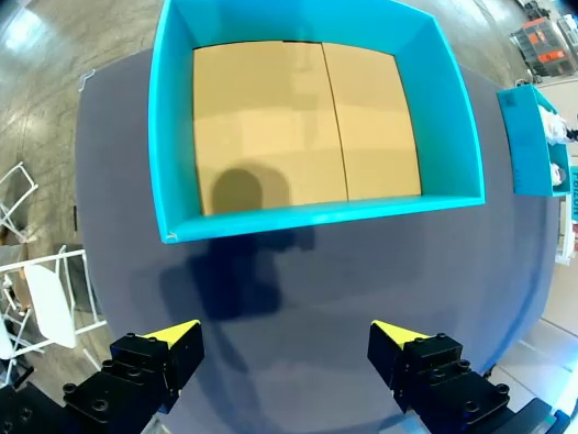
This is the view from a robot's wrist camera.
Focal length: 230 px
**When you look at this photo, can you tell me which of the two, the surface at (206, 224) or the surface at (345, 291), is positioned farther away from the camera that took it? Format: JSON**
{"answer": "surface at (345, 291)"}

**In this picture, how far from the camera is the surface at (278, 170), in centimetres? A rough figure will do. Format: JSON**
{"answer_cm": 32}

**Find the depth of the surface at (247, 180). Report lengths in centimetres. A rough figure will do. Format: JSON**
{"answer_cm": 32}

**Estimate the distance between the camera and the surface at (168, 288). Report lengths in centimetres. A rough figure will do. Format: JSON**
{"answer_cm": 31}

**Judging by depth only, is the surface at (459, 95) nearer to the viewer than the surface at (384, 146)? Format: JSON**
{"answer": true}

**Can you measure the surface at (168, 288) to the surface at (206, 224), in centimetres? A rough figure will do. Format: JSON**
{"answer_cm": 19}

